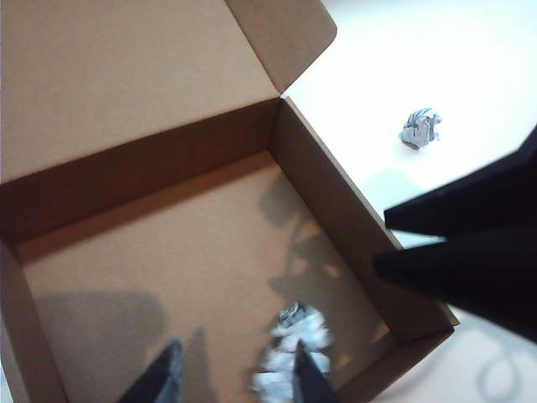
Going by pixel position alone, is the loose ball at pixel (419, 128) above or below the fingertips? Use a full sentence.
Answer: In the frame, the loose ball at pixel (419, 128) is above the fingertips.
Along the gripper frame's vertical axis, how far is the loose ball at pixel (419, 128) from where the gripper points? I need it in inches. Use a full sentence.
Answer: The gripper's vertical error to the loose ball at pixel (419, 128), expressed in its own frame, is 1.1 inches down.
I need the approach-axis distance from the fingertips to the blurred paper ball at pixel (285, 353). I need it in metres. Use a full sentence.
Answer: The axial distance from the jaws to the blurred paper ball at pixel (285, 353) is 0.100 metres.
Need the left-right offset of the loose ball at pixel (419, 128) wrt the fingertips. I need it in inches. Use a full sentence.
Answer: Relative to the jaws, the side-to-side position of the loose ball at pixel (419, 128) is 5.4 inches to the right.
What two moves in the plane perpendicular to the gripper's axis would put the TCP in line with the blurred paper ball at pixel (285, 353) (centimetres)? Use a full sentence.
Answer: The alignment correction needed for the blurred paper ball at pixel (285, 353) in the tool frame is 1.5 centimetres to the right and 12.1 centimetres down.
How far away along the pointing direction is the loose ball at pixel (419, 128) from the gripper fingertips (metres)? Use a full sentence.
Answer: The axial distance from the jaws to the loose ball at pixel (419, 128) is 0.270 metres.
